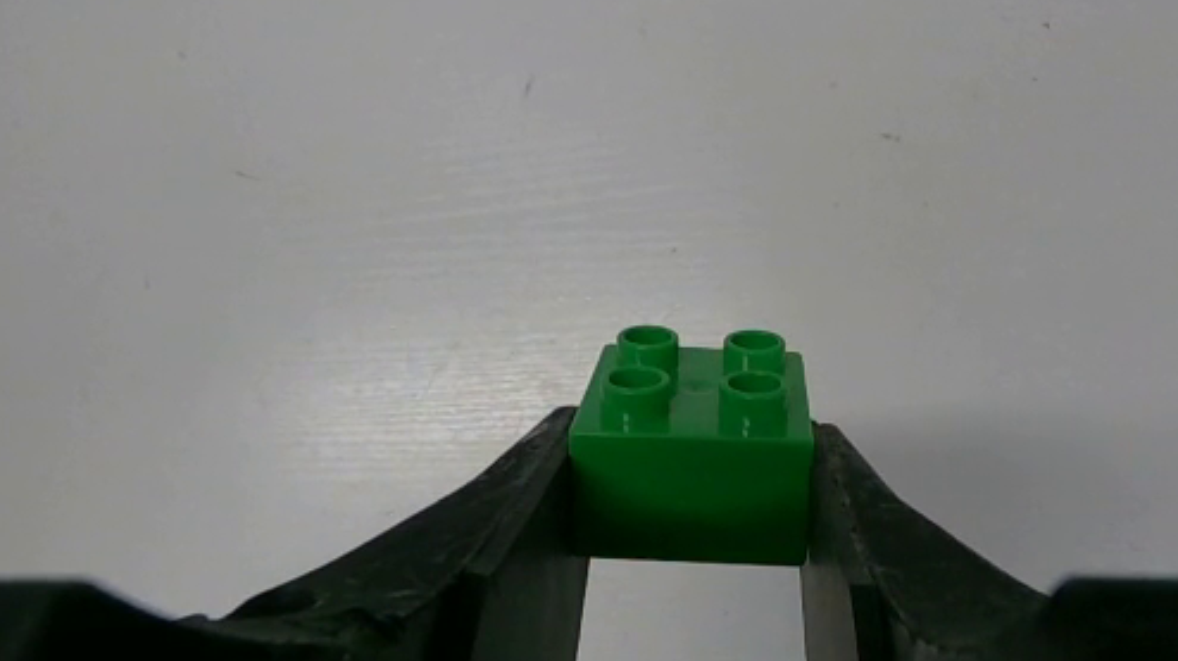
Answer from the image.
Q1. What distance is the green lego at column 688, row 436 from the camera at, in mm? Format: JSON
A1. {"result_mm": 122}

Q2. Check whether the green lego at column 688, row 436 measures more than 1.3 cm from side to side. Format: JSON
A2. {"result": true}

